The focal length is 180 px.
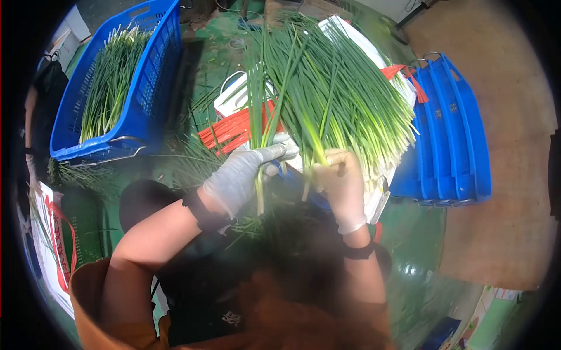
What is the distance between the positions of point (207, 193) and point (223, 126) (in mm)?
158

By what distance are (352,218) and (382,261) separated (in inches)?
6.12

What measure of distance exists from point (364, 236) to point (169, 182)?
27.45 inches

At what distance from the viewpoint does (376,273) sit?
0.806ft

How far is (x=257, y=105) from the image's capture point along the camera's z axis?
0.946ft

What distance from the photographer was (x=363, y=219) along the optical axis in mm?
256

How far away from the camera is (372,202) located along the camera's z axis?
40.1cm

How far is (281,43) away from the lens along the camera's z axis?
14.26 inches

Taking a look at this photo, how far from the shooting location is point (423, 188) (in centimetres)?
55.0

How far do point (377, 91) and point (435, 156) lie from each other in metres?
0.330

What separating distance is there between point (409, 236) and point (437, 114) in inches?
29.32

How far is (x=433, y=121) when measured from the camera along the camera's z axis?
1.668 ft

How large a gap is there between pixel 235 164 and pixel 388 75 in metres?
0.626

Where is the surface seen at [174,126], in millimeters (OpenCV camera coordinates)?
(-463, -197, 591)

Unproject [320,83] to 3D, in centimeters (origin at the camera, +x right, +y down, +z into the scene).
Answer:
(6.6, -20.9, 36.3)

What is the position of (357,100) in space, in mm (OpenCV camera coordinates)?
(160, -182, 384)

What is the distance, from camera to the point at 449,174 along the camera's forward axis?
43.6cm

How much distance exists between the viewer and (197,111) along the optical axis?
663 mm
